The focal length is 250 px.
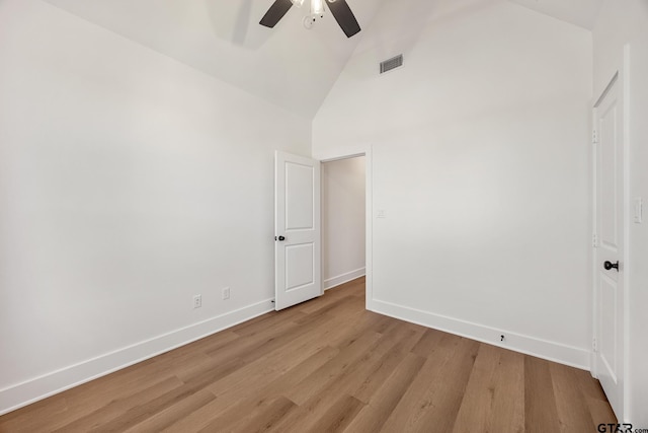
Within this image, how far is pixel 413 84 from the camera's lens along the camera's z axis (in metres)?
2.93

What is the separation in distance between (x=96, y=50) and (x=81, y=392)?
262 cm

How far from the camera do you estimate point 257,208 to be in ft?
10.4

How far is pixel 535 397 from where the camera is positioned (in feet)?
5.68

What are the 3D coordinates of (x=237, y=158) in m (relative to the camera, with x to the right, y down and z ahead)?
(-1.03, -0.69, 2.97)

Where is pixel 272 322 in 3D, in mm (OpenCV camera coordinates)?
(-599, 1246, 2930)

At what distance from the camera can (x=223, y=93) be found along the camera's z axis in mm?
2818

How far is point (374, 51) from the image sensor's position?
3268 millimetres

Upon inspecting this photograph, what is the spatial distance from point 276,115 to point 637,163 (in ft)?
10.8

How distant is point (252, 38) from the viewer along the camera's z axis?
8.61ft

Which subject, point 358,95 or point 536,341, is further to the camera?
point 358,95

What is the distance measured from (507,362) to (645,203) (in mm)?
1605

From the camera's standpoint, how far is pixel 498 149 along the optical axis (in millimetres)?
2396

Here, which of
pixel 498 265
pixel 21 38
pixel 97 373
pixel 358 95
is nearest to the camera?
pixel 21 38

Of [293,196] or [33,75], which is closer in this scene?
[33,75]

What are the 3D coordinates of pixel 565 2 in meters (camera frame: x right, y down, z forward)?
(1.82, -1.61, 1.89)

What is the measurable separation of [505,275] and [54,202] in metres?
3.80

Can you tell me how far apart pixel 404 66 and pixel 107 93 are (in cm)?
300

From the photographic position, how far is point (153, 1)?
2023mm

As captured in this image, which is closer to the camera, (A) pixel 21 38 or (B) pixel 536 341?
(A) pixel 21 38

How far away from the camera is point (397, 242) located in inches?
120

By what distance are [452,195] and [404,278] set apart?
1.11m

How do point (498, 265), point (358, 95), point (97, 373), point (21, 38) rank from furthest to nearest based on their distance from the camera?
point (358, 95) > point (498, 265) > point (97, 373) > point (21, 38)
